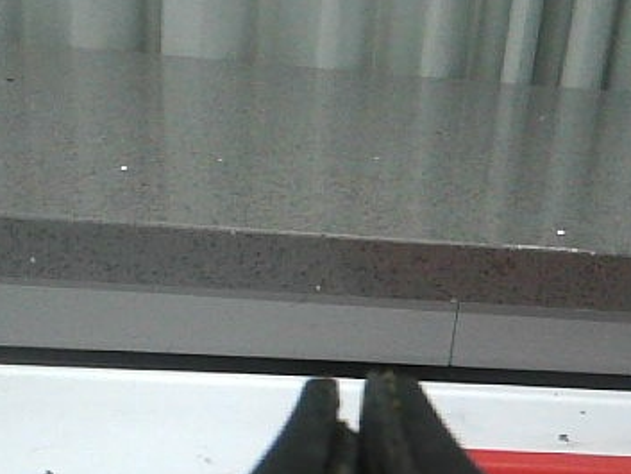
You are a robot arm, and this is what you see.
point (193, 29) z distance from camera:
1046 millimeters.
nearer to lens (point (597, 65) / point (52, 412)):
Point (52, 412).
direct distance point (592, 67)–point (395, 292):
592 millimeters.
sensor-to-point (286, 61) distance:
1067 millimeters.
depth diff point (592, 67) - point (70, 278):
471 millimeters.
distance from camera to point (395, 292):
534 millimeters.
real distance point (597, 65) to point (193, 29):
475 millimeters.
